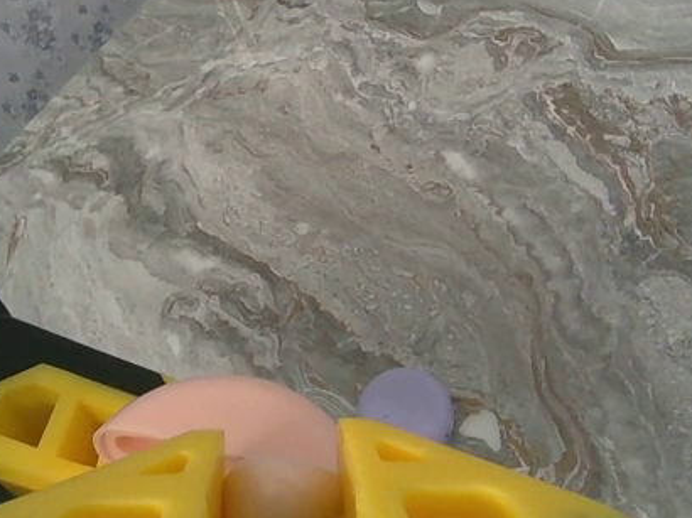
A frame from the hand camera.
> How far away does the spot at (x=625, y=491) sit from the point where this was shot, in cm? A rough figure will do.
32 cm.
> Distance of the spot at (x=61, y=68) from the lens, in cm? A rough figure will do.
72 cm.
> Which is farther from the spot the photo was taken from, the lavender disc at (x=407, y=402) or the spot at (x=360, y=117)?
The spot at (x=360, y=117).
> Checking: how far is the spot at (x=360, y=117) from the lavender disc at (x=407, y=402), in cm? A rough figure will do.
24 cm.
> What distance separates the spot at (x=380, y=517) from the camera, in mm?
68 mm.
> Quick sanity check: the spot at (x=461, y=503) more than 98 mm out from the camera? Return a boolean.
False
